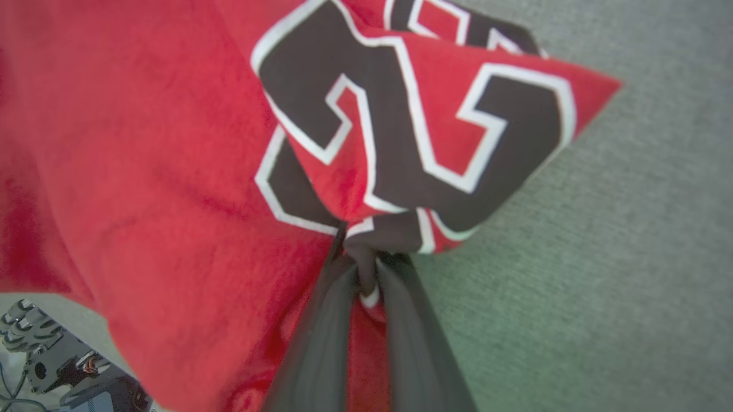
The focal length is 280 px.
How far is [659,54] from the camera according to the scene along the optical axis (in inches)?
2.86

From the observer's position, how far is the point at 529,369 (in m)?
0.086

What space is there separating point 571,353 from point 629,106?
0.244 feet

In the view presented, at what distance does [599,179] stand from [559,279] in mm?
31

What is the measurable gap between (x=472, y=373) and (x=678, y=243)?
71 millimetres

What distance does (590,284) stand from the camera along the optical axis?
3.17 inches

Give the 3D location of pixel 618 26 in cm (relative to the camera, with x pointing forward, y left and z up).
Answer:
(7.4, -7.1, 4.9)

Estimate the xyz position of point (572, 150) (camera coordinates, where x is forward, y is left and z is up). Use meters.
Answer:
(0.077, -0.058, 0.015)

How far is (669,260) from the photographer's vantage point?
0.076 metres

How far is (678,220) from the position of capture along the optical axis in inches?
2.93

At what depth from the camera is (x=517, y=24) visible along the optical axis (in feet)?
0.256

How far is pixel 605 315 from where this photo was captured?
81 mm

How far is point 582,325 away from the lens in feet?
0.269

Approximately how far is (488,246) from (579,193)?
1.14 inches
